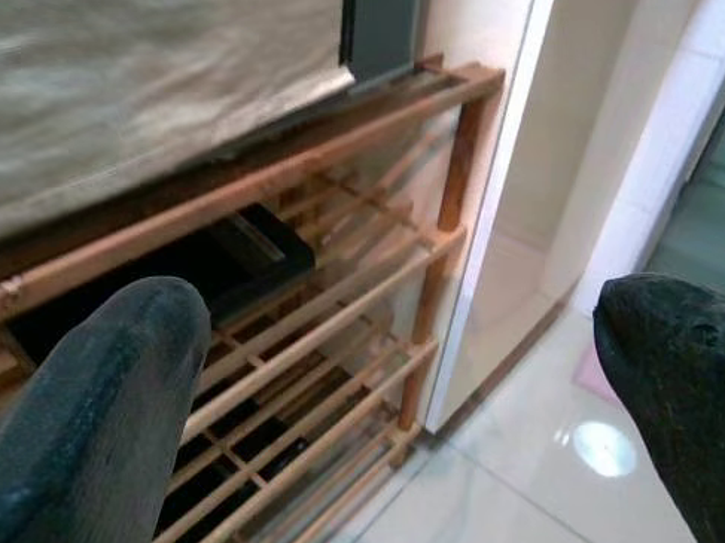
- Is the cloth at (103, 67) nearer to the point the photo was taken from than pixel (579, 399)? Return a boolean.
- true
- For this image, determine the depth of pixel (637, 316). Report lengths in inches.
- 3.5 inches
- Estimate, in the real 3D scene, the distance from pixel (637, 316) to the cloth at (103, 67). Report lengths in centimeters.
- 26.7 centimeters
